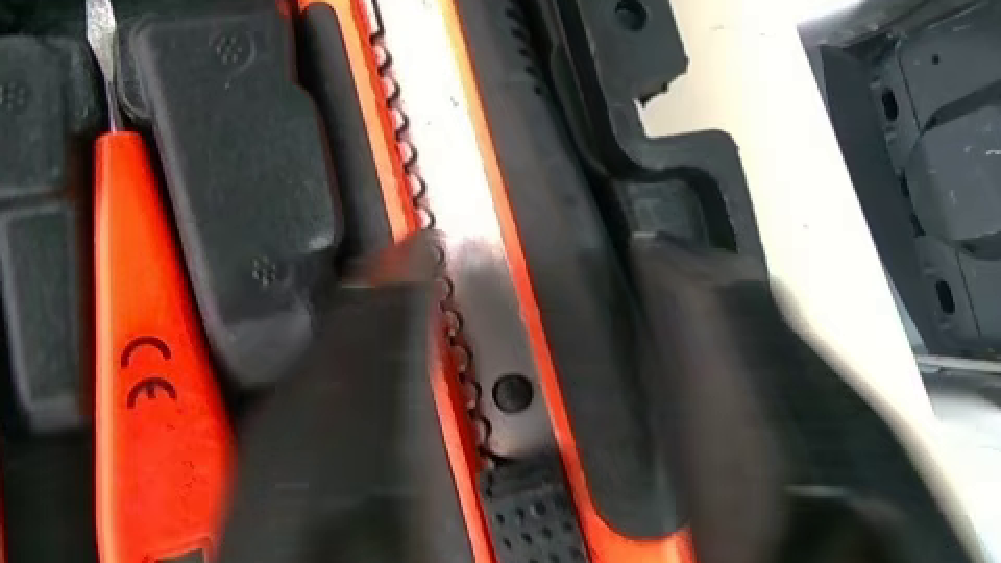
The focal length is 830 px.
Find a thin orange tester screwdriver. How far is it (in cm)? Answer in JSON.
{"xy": [144, 363], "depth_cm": 9.7}
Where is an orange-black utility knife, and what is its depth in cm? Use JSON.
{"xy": [518, 238], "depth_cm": 10.7}
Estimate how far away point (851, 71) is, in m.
0.327
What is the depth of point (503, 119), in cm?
10.9
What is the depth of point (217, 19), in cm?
10.4
